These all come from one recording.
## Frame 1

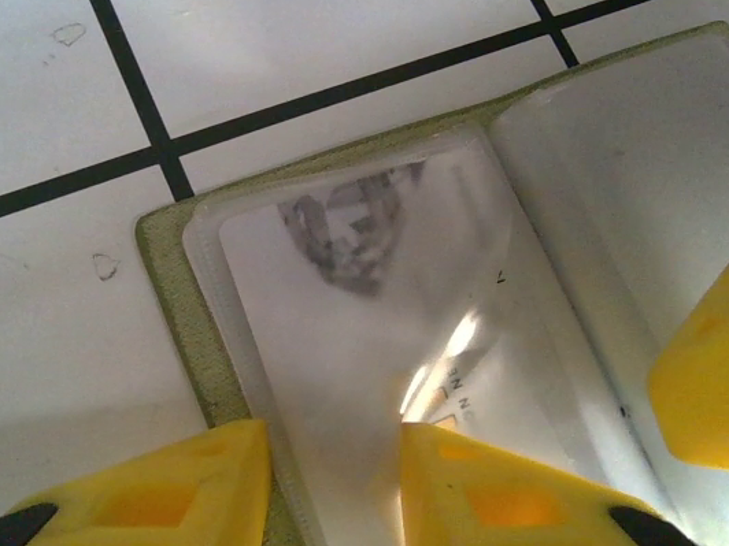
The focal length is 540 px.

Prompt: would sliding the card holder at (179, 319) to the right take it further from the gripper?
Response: No

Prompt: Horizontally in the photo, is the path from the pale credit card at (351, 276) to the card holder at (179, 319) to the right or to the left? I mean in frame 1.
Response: Left

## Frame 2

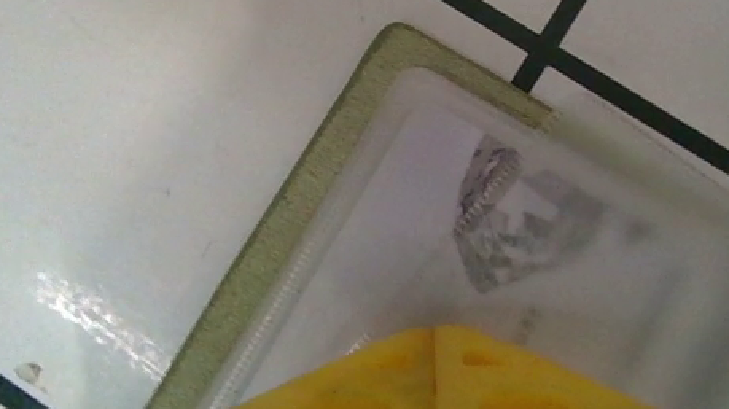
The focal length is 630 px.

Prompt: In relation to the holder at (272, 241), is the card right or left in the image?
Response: Right

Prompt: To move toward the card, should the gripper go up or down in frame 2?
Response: Up

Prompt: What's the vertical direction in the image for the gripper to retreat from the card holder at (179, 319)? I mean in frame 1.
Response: Down

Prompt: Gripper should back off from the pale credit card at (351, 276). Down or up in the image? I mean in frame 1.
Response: Down

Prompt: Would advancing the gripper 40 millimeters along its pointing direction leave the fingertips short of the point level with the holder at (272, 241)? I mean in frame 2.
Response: No

